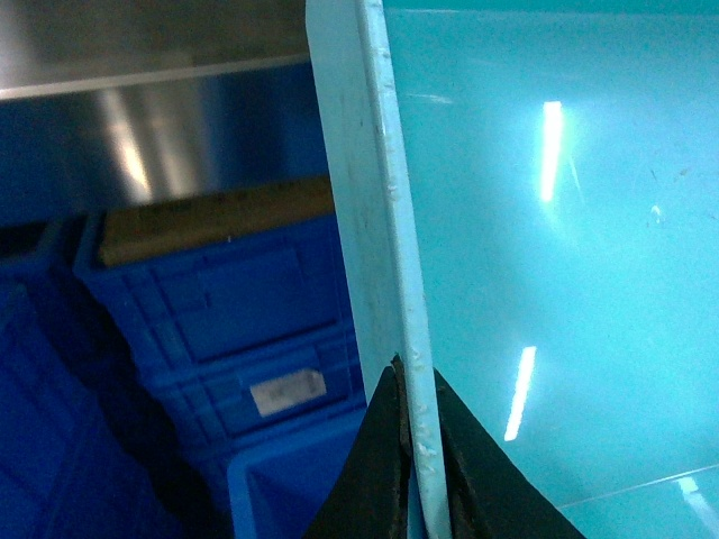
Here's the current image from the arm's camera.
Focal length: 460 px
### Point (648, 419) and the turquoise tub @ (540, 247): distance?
0.087 m.

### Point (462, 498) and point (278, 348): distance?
0.504 m.

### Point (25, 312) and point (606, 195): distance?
0.480 m.

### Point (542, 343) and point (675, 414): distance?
0.072 m.

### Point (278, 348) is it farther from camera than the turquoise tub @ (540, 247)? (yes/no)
Yes.

